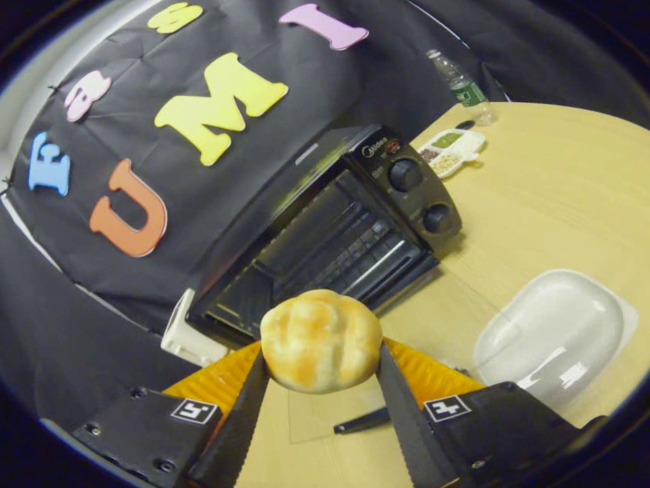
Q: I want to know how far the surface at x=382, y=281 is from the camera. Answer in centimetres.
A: about 30.7 centimetres
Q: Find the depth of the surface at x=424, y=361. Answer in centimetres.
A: about 10.2 centimetres
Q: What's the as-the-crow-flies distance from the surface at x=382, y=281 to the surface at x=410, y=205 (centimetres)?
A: about 11.5 centimetres
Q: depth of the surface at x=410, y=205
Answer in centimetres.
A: about 26.5 centimetres
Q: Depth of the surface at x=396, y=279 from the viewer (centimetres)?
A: about 30.7 centimetres
